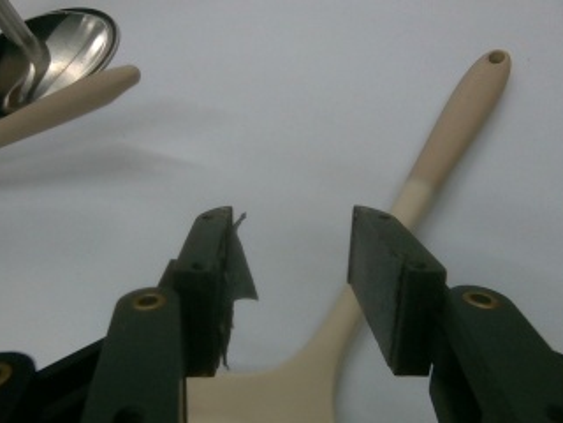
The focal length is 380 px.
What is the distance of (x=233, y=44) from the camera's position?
0.30 m

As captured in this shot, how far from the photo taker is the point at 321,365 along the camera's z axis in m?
0.16

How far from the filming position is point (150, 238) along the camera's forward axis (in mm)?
211

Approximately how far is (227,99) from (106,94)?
0.274 feet

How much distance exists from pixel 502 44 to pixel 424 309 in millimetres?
260

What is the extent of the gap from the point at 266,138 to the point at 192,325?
18.2cm

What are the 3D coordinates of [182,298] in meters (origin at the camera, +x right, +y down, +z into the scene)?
(-0.019, 0.017, 0.073)

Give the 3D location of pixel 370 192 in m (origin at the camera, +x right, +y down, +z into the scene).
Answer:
(0.048, -0.010, 0.212)

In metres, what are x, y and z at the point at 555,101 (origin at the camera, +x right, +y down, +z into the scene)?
(0.160, -0.065, 0.233)

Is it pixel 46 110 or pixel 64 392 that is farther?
pixel 46 110

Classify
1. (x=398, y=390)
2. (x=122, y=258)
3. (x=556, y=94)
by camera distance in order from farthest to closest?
(x=556, y=94), (x=122, y=258), (x=398, y=390)

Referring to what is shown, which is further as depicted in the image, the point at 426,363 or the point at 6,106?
the point at 6,106

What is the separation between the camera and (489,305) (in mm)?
71

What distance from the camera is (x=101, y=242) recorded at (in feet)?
0.70

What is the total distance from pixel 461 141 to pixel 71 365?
205 mm

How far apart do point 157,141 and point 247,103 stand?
0.07 m

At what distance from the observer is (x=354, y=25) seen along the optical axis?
294mm

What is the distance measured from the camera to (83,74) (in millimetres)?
295

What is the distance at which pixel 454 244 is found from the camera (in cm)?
19.2

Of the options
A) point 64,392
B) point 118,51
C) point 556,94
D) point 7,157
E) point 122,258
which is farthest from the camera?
point 118,51

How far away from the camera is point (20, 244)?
21.9 centimetres

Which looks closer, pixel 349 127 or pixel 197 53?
pixel 349 127
